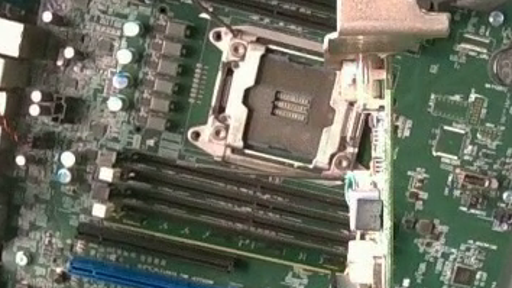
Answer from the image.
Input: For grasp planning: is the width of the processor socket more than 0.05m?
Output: yes
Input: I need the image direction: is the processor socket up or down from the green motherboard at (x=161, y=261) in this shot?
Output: up
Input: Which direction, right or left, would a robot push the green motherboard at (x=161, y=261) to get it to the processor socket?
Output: right
